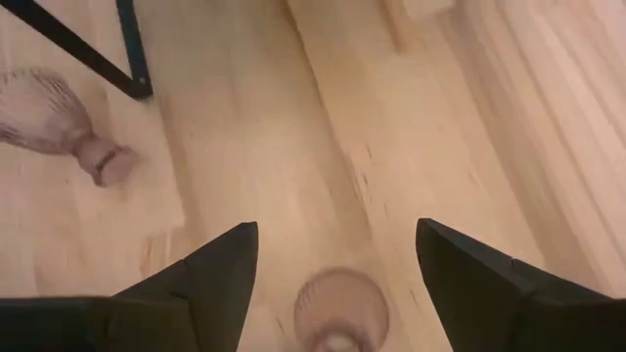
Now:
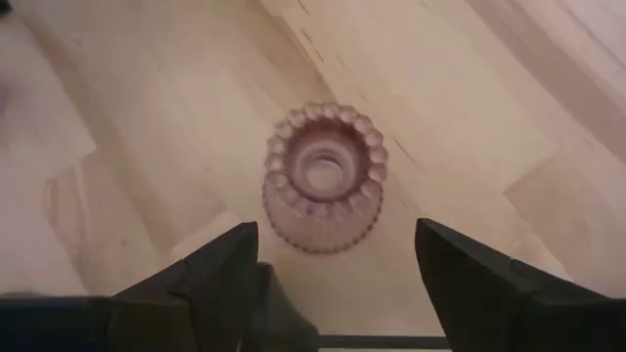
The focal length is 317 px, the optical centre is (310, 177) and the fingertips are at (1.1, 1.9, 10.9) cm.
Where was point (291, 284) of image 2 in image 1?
out of view
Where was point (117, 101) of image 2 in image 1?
[208, 191]
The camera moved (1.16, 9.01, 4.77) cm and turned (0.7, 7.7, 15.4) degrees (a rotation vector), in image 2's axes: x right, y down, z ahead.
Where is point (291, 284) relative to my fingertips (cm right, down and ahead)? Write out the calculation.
Same point in image 1: out of view, so can't triangulate
Depth by eye ≈ 17.8 cm
Right of the camera = (x − centre x) × depth / focal length = (291 − 310) × 17.8 / 317 = -1.1 cm
Down from the camera = (y − centre y) × depth / focal length = (284 − 177) × 17.8 / 317 = 6.0 cm
From the fingertips = (right, down, depth) − fingertips = (-1.1, 6.0, 17.8) − (1.1, 1.9, 10.9) = (-2.2, 4.1, 6.9) cm
Between the fingers? no
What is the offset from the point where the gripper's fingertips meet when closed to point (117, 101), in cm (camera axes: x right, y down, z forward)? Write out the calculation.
Same point in image 1: (208, 191)
Lens distortion: small
Corrected for the turn = (208, 191) rotated by (-0.7, -7.7, -15.4) degrees = (167, 230)
Disparity in y = 230 − 101 = 129 px
Pixels from centre = 230 − 177 = 53 px
Depth = (focal length × move down − pixels from centre × move ahead) / disparity = (317 × 9.01 − 53 × 4.77) / 129 = (2856.17 − 252.81) / 129 = 2603.36 / 129 = 20.2 cm
Right of the camera = (x − centre x) × depth / focal length = (117 − 310) × 20.2 / 317 = -12.3 cm
Down from the camera = (y − centre y) × depth / focal length = (101 − 177) × 20.2 / 317 = -4.8 cm
From the fingertips = (right, down, depth) − fingertips = (-12.3, -4.8, 20.2) − (1.1, 1.9, 10.9) = (-13.4, -6.7, 9.3) cm
Between the fingers? no
